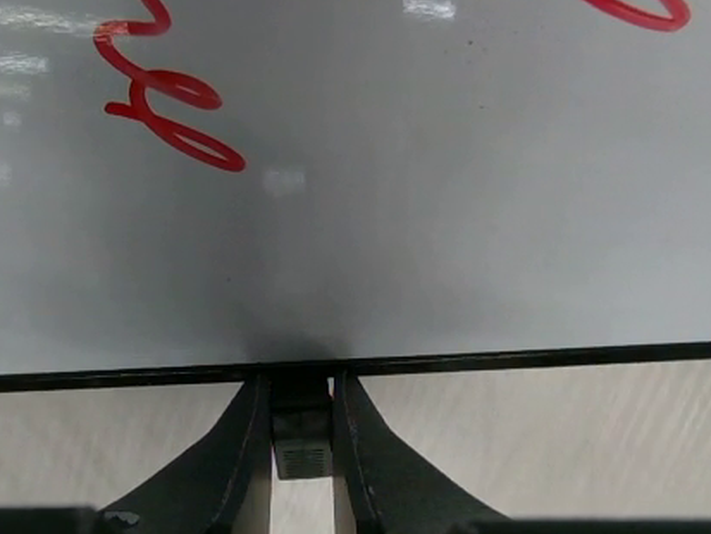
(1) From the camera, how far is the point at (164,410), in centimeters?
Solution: ~16.9 cm
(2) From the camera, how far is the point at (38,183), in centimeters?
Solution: ~11.6 cm
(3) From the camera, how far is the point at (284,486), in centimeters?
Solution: ~17.7 cm
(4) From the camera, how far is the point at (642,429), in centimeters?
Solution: ~18.5 cm
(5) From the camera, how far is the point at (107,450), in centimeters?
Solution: ~17.0 cm
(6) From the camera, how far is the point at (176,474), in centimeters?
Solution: ~8.8 cm
